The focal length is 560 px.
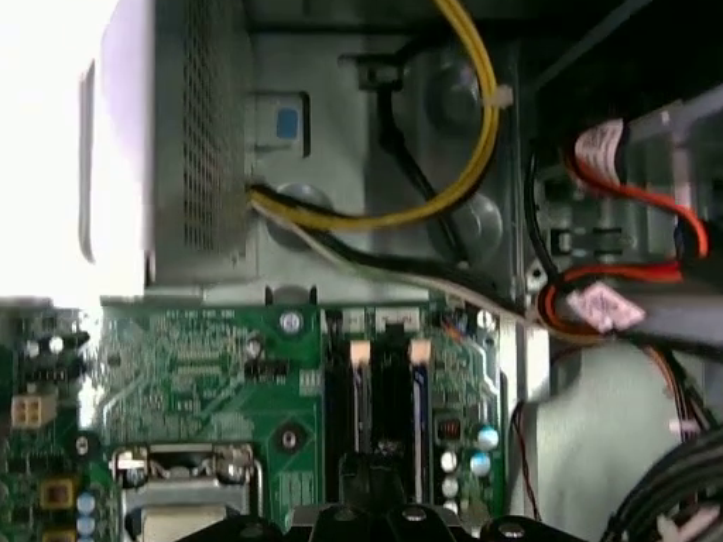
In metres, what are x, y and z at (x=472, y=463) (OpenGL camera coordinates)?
(0.040, -0.070, -0.207)

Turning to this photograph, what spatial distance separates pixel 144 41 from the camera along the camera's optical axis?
0.216 ft

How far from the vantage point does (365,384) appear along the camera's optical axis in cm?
20.6

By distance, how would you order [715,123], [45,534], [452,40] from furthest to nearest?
[452,40] > [45,534] > [715,123]

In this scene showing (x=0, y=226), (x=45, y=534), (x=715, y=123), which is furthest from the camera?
(x=45, y=534)

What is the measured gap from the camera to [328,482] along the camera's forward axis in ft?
0.684

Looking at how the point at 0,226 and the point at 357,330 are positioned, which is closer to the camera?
the point at 0,226

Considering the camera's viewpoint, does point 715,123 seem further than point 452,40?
No

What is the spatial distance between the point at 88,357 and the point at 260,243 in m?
0.076

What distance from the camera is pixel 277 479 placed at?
207mm

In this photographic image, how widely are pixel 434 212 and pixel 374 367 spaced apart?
2.54 inches

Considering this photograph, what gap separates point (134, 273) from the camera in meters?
0.066

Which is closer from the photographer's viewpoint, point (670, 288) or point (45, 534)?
point (670, 288)

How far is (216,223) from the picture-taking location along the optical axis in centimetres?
11.9

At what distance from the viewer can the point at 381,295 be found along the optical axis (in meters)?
0.219

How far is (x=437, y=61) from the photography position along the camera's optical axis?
0.226m

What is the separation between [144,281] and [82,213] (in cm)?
1.1

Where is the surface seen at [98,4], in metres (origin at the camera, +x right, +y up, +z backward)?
(-0.032, 0.032, -0.065)

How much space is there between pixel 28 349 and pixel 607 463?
23.3 centimetres

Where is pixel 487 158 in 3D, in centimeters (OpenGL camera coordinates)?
(3.6, 3.2, -16.0)

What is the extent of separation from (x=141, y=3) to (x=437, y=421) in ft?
0.572

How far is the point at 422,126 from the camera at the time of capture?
0.226 meters
